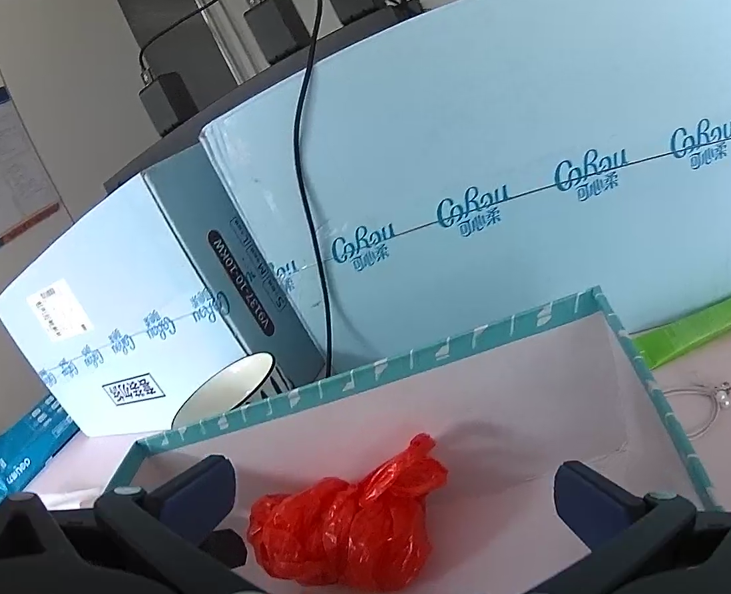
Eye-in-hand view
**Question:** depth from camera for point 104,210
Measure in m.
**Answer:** 0.42 m

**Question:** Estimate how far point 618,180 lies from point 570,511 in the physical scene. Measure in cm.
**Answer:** 26 cm

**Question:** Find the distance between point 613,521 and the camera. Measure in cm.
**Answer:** 9 cm

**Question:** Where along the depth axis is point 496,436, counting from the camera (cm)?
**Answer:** 26 cm

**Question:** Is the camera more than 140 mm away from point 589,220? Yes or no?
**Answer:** yes

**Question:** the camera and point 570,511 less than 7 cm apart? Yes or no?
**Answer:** no

